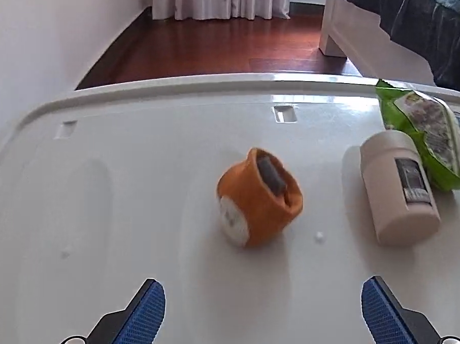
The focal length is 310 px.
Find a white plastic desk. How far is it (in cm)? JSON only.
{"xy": [59, 189], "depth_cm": 21.5}
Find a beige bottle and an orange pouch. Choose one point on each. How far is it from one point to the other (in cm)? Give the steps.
Beige bottle: pixel (402, 187), depth ≈ 18.8 cm
Orange pouch: pixel (260, 204), depth ≈ 17.5 cm
Offset across the image ≈ 9.2 cm
Depth offset = 18.8 - 17.5 = 1.3 cm
Total distance = √(offset across the image² + depth offset²) = √(9.2² + 1.3²) = 9.3 cm
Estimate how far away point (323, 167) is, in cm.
24.9
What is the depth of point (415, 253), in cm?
20.0
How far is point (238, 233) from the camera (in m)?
0.188
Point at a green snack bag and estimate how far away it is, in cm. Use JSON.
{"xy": [435, 139], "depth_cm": 22.7}
